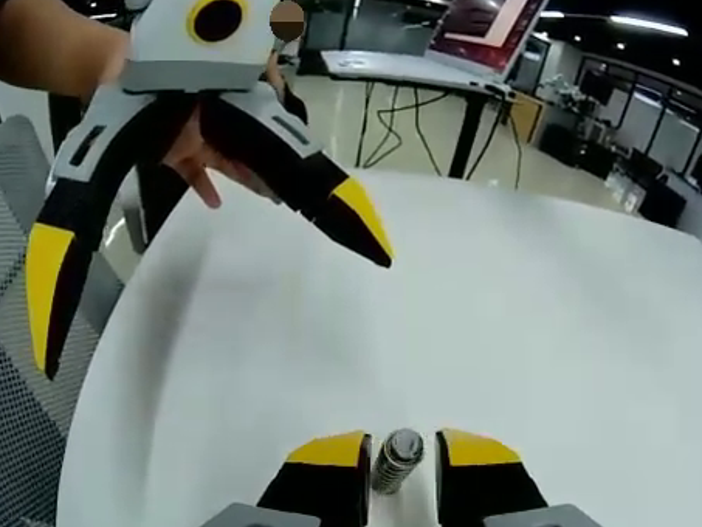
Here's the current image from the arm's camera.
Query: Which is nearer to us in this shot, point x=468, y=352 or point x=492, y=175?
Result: point x=468, y=352
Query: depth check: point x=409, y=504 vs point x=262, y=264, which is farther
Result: point x=262, y=264
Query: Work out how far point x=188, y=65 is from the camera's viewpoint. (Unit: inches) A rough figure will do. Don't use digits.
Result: five inches
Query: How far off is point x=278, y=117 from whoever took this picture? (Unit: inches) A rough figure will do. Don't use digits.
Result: seven inches
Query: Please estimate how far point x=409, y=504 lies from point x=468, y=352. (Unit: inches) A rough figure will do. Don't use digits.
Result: four inches
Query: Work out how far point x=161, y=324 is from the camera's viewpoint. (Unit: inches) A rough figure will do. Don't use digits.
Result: eight inches
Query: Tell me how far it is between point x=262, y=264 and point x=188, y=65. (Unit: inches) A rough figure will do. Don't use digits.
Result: seven inches
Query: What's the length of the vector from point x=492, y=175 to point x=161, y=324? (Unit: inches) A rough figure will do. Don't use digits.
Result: one hundred twenty-six inches
